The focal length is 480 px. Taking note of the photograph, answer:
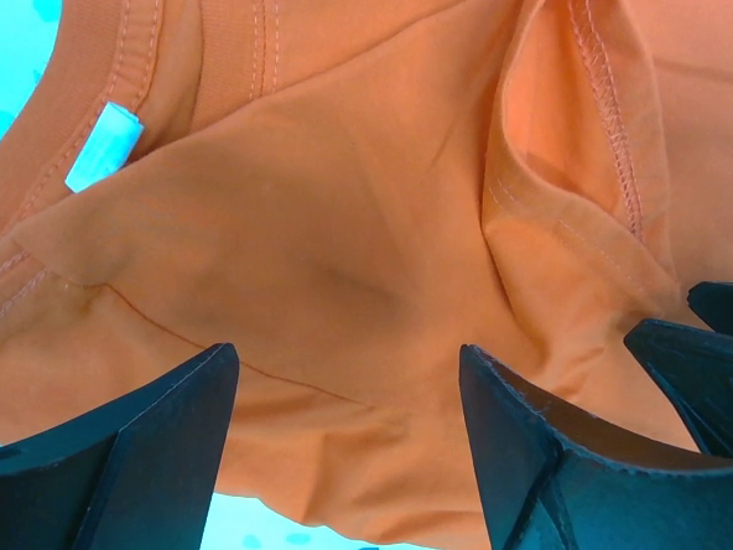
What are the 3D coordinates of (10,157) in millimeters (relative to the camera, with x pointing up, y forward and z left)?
(35, 143, 106)

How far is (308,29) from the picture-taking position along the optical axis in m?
0.148

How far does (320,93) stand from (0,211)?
0.104 metres

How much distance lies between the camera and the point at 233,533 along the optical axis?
20.8 cm

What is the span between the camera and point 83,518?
0.226 ft

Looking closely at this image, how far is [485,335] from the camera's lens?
0.637 ft

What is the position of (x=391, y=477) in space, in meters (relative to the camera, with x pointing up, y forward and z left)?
(-0.085, 0.201, -0.011)

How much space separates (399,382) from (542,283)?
6.9 cm

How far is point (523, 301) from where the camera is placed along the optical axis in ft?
0.598

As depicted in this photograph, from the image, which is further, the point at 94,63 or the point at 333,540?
the point at 333,540

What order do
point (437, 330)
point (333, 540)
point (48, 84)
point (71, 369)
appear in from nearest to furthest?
1. point (48, 84)
2. point (71, 369)
3. point (437, 330)
4. point (333, 540)

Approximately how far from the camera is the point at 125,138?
13.4cm

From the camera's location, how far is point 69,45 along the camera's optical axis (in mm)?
138

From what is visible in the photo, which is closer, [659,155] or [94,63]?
[94,63]

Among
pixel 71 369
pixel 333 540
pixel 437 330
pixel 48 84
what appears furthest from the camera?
pixel 333 540

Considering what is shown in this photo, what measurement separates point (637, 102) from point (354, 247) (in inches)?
4.11

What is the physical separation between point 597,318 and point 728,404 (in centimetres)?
5.9

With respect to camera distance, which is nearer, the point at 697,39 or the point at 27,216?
the point at 27,216

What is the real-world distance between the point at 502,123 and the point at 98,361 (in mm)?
150

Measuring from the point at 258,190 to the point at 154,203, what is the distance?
0.032 meters

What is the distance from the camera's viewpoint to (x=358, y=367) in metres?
0.189

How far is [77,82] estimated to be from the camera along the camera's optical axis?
0.464 feet

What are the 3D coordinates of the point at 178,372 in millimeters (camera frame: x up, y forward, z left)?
(-24, 117, 45)
